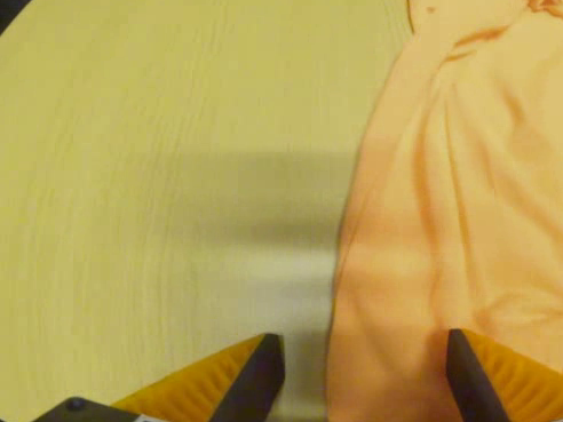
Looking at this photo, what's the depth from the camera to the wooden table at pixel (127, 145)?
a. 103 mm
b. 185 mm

b

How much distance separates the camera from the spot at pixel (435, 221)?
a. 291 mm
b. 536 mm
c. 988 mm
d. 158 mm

d

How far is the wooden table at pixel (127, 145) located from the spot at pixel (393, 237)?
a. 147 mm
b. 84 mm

a

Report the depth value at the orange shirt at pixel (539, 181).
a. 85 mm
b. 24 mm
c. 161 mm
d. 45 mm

c

